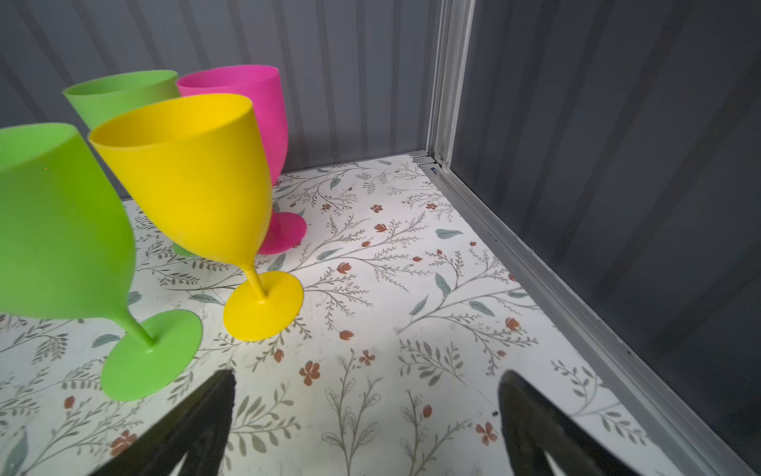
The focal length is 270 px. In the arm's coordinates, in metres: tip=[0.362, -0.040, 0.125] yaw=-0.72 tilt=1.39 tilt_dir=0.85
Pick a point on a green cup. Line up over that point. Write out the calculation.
Green cup: pixel (104, 98)
Where the gripper would land: below the image
Gap right in the image ≈ -0.198 m
Gap up in the image ≈ 0.180 m
Image right, in the arm's axes = (cos(yaw), sin(yaw)) = (cos(-0.72), sin(-0.72)) = (0.752, -0.659)
Image up, in the arm's axes = (-sin(yaw), cos(yaw)) = (0.659, 0.752)
Move = gap right × image right + gap up × image up = -0.198 × (0.752, -0.659) + 0.180 × (0.659, 0.752) = (-0.030, 0.266) m
Target = tip + move = (0.362, -0.040) + (-0.030, 0.266) = (0.332, 0.226) m
Distance to move = √((-0.030)² + 0.266²) = 0.268 m
Lined up before the move (within 0.02 m)? 0.268 ≥ 0.02, so no
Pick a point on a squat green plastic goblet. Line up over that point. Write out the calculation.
Squat green plastic goblet: pixel (67, 240)
Where the gripper would land: below the image
Gap right in the image ≈ -0.151 m
Gap up in the image ≈ 0.063 m
Image right, in the arm's axes = (cos(yaw), sin(yaw)) = (cos(-0.72), sin(-0.72)) = (0.752, -0.659)
Image up, in the arm's axes = (-sin(yaw), cos(yaw)) = (0.659, 0.752)
Move = gap right × image right + gap up × image up = -0.151 × (0.752, -0.659) + 0.063 × (0.659, 0.752) = (-0.072, 0.147) m
Target = tip + move = (0.362, -0.040) + (-0.072, 0.147) = (0.290, 0.107) m
Distance to move = √((-0.072)² + 0.147²) = 0.164 m
Lined up before the move (within 0.02 m)? 0.164 ≥ 0.02, so no
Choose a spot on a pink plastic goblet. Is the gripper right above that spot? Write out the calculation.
Pink plastic goblet: pixel (286, 223)
Where the gripper would land: below the image
Gap right in the image ≈ -0.101 m
Gap up in the image ≈ 0.236 m
Image right, in the arm's axes = (cos(yaw), sin(yaw)) = (cos(-0.72), sin(-0.72)) = (0.752, -0.659)
Image up, in the arm's axes = (-sin(yaw), cos(yaw)) = (0.659, 0.752)
Move = gap right × image right + gap up × image up = -0.101 × (0.752, -0.659) + 0.236 × (0.659, 0.752) = (0.080, 0.244) m
Target = tip + move = (0.362, -0.040) + (0.080, 0.244) = (0.442, 0.204) m
Distance to move = √(0.080² + 0.244²) = 0.257 m
Lined up (within 0.02 m)? 0.257 ≥ 0.02, so no
